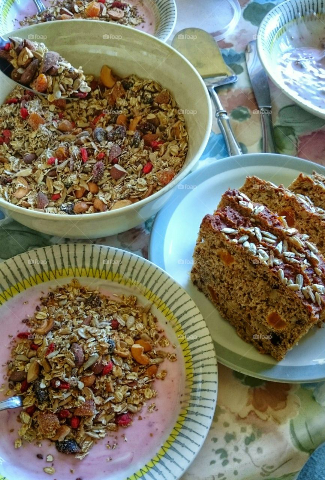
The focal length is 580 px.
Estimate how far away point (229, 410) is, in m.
0.503
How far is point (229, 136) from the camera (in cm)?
63.4
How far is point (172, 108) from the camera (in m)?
0.589
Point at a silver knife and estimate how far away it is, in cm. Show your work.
Location: (261, 95)
Endpoints: (250, 42), (273, 152)
Size in pixels = sqrt((273 - 250)^2 + (152 - 42)^2) = 112 px
Actual size ≈ 13.0 cm
Distance from the camera = focal length * actual size / size in pixels = 580 * 13.0 / 112 = 67.3 cm
